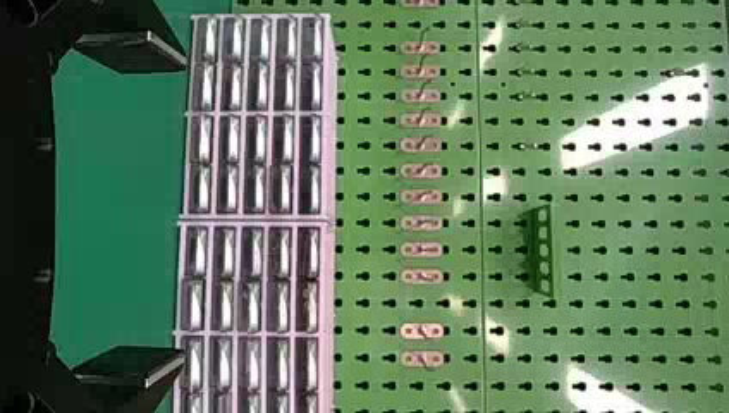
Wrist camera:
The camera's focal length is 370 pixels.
> How far is the spot at pixel <210, 61> from where the picture was taken?
A: 57.3 cm
B: 109.8 cm
A
> How far is the spot at pixel <492, 131> from where the picture was taken?
A: 38.3 cm
B: 71.9 cm
B
> How far is the spot at pixel <117, 88> from where the picture was taken?
A: 42.1 cm
B: 23.7 cm
C: 13.3 cm
A
> How far is the spot at pixel <167, 143> from where the picture was taken?
A: 52.4 cm
B: 30.5 cm
A
> How far is the spot at pixel <294, 222> from where the picture was taken?
A: 95.9 cm
B: 55.2 cm
B
> How far is the spot at pixel <81, 215> from where the picture was taken?
A: 36.7 cm
B: 21.4 cm
A
> At what distance from the camera does the spot at pixel <686, 291> appear?
A: 68.1 cm
B: 41.4 cm
A
> I want to know how far the spot at pixel <294, 222> is from the spot at pixel <492, 131>.
A: 42.5 cm
B: 21.5 cm
C: 166.2 cm
D: 84.0 cm
A
